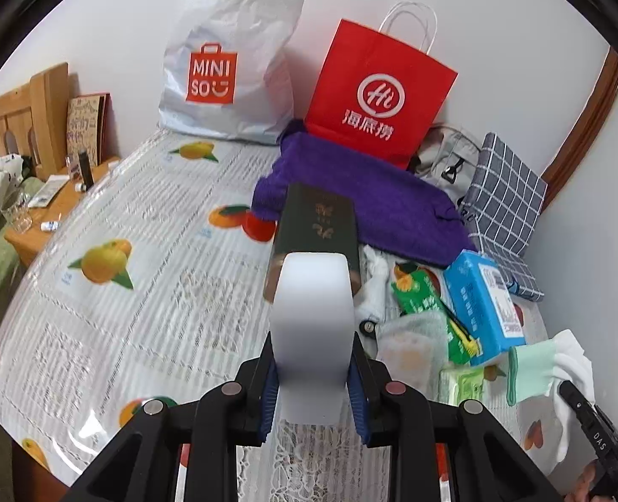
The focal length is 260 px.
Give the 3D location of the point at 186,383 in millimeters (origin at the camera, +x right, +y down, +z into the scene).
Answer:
(-99, 104, 173)

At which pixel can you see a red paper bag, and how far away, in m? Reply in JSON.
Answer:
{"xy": [380, 93], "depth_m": 0.391}

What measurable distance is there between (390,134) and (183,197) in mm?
377

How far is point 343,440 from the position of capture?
0.580 feet

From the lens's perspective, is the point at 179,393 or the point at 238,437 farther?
the point at 179,393

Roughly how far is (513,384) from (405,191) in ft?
1.277

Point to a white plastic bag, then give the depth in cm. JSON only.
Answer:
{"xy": [232, 64], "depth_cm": 29.5}

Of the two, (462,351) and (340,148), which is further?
(340,148)

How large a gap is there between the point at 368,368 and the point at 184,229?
0.258 m

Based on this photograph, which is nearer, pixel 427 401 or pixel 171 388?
pixel 427 401

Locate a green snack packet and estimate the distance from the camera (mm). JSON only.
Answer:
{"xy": [427, 305], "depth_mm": 260}

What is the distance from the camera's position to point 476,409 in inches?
2.22

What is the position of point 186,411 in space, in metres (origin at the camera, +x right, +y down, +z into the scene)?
(-0.039, 0.050, 0.065)

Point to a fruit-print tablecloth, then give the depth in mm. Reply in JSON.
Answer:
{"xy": [147, 254], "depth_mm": 237}

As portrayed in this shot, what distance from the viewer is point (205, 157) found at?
1.218ft

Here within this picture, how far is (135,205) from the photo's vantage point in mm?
273

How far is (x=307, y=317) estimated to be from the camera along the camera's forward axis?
3.50 inches

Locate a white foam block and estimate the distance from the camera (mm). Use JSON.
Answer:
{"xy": [312, 318], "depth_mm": 89}

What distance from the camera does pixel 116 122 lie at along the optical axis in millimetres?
520

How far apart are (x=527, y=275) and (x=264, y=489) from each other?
24.78 inches

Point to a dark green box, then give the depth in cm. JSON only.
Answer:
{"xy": [316, 237], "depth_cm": 23.5}

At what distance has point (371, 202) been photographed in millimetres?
415

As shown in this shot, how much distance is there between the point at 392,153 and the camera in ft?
1.555
